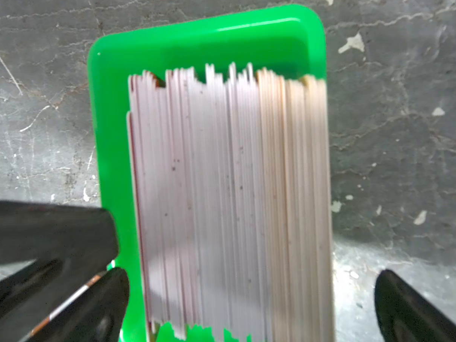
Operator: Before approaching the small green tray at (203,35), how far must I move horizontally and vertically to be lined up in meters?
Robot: Left by 0.016 m / up by 0.077 m
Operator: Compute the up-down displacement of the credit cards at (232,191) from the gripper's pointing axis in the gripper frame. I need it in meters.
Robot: Up by 0.036 m
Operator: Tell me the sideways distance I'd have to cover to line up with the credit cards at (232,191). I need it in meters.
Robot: Left by 0.006 m
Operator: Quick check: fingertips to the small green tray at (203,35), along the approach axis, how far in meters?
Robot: 0.036 m
